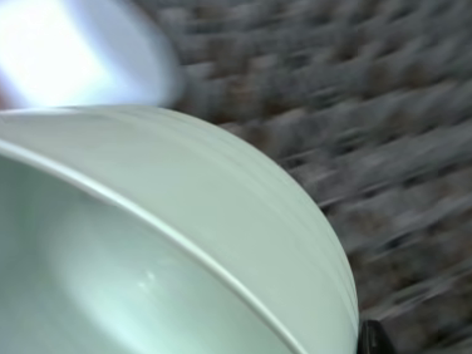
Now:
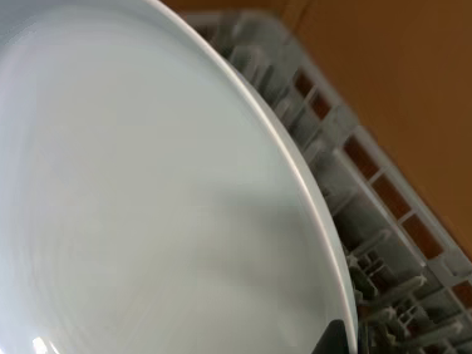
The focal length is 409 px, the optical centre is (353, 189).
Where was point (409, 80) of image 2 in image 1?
out of view
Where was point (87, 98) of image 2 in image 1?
out of view
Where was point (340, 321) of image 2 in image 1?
on the gripper
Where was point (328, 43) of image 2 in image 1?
out of view
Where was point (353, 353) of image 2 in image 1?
on the gripper
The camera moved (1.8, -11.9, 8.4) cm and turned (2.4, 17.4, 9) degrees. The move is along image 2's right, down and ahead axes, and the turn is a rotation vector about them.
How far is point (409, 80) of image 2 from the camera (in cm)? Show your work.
Match in image 1: out of view, so can't triangulate
Depth ≈ 48.3 cm
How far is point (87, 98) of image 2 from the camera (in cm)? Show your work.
Match in image 1: out of view, so can't triangulate
Depth ≈ 11.9 cm
